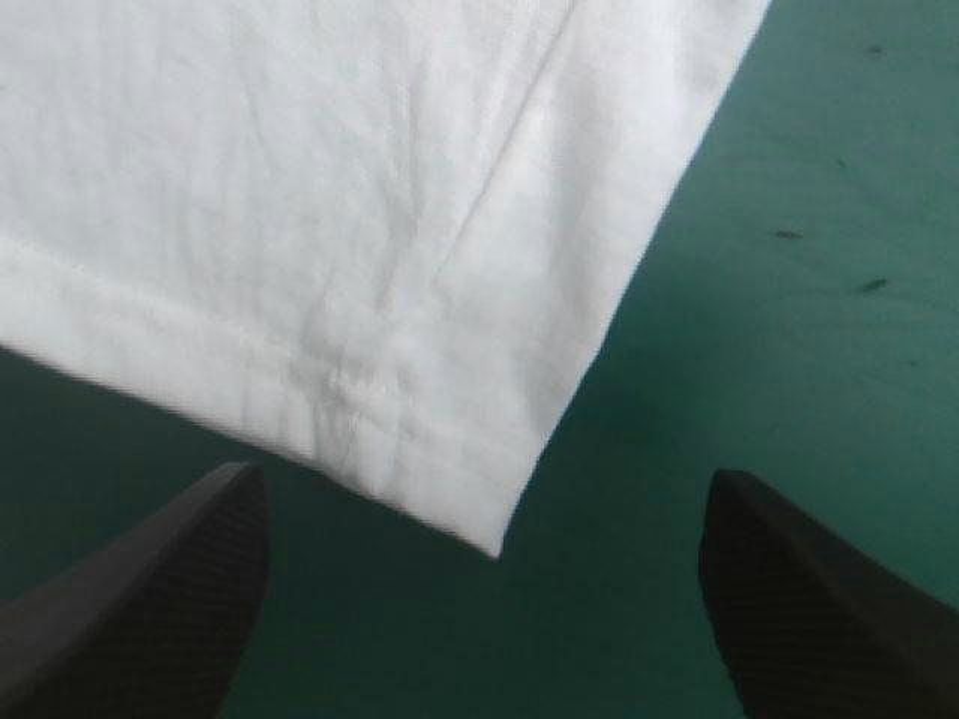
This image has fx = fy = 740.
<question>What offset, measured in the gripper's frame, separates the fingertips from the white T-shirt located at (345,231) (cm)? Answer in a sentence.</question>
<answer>That's 2.7cm left, 4.0cm up and 3.4cm forward.</answer>
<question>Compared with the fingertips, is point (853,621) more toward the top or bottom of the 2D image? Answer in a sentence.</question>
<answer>Point (853,621) is closer to the bottom edge than the fingertips.</answer>
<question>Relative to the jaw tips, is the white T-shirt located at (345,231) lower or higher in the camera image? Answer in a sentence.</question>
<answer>In the camera image, the white T-shirt located at (345,231) appears higher than the jaw tips.</answer>
